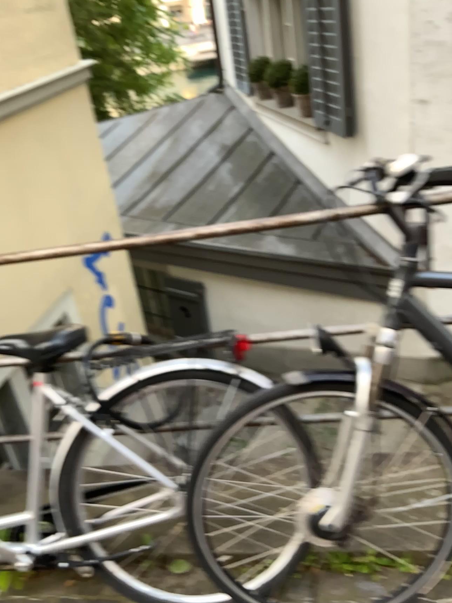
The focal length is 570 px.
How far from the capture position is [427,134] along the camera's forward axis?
3812mm

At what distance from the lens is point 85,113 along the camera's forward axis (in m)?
3.79

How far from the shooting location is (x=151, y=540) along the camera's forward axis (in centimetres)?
171

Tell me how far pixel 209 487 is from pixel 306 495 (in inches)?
15.5

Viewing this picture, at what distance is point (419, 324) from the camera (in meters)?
1.29

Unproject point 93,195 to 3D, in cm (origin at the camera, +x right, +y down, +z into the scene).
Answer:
(-92, -74, 395)

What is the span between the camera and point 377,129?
419 cm

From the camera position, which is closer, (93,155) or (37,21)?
(37,21)

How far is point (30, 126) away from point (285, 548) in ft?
8.63

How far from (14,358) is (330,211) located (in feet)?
2.89

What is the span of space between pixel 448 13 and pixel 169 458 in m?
3.28

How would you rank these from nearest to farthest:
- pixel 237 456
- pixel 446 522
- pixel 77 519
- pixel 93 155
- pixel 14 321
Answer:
pixel 446 522
pixel 77 519
pixel 237 456
pixel 14 321
pixel 93 155

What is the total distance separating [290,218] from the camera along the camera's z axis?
131 centimetres

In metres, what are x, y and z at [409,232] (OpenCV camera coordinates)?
(0.38, -0.14, 1.18)

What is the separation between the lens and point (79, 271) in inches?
145

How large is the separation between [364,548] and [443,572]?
215 mm

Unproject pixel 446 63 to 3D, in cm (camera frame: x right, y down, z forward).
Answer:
(141, -153, 362)

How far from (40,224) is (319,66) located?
2.64m

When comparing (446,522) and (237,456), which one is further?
(237,456)

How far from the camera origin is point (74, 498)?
5.09 ft

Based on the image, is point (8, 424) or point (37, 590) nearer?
point (37, 590)

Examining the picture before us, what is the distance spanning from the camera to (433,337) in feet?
4.29

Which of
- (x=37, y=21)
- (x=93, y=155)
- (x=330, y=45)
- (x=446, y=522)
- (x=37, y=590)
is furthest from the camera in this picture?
(x=330, y=45)
